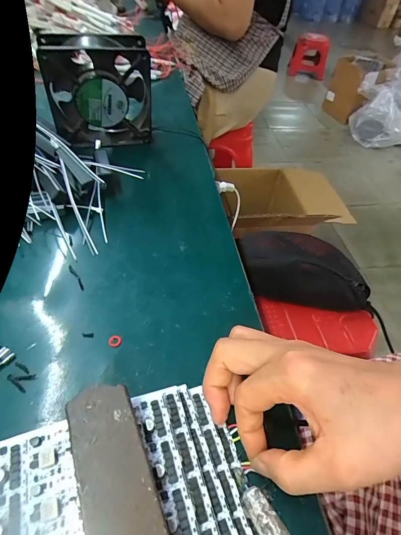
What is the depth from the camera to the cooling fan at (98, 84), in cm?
39.6
